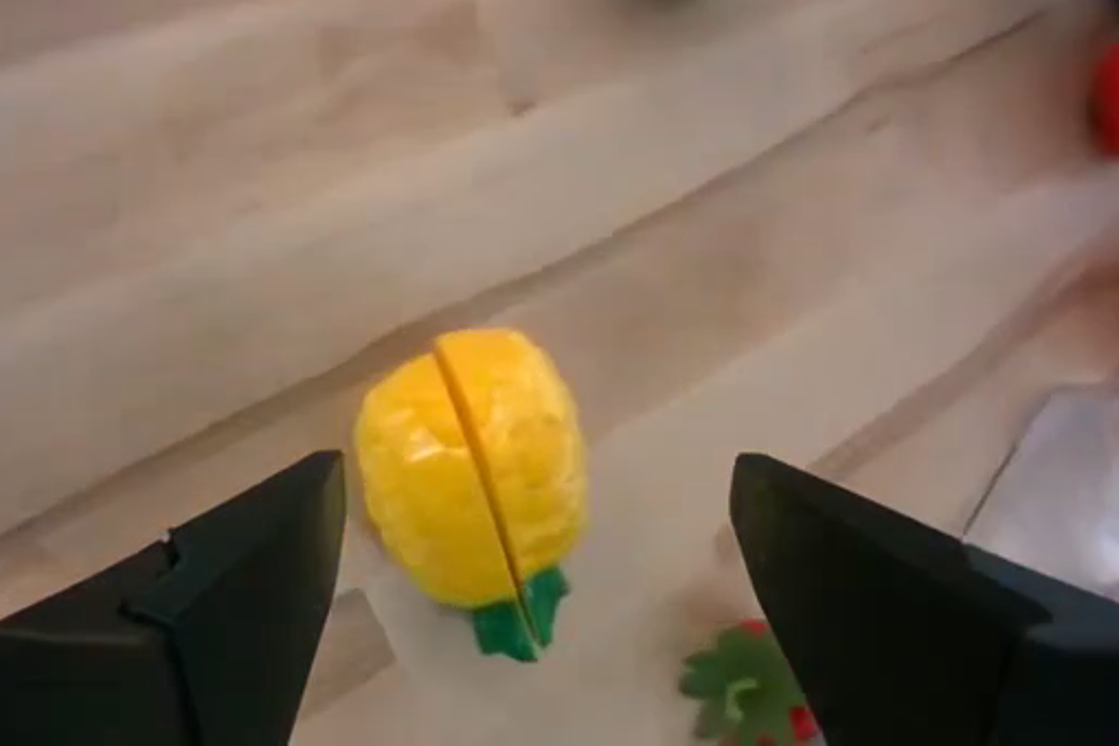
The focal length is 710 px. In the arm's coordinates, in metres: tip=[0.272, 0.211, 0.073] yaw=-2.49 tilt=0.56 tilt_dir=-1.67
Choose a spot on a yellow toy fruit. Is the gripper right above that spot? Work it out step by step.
Yellow toy fruit: pixel (468, 442)
Spot straight below the gripper: (473, 465)
Error right in the image ≈ -0.001 m
Error up in the image ≈ 0.004 m
Image right, in the arm's axes = (cos(yaw), sin(yaw)) = (cos(-2.49), sin(-2.49)) = (-0.795, -0.606)
Image up, in the arm's axes = (-sin(yaw), cos(yaw)) = (0.606, -0.795)
Move = error right * image right + error up * image up = -0.001 * (-0.795, -0.606) + 0.004 * (0.606, -0.795) = (0.003, -0.003) m
Target = tip + move = (0.272, 0.211) + (0.003, -0.003) = (0.275, 0.208) m
Distance to move = sqrt(0.003^2 + (-0.003)^2) = 0.004 m
Lined up (within 0.02 m)? 0.004 < 0.02, so yes
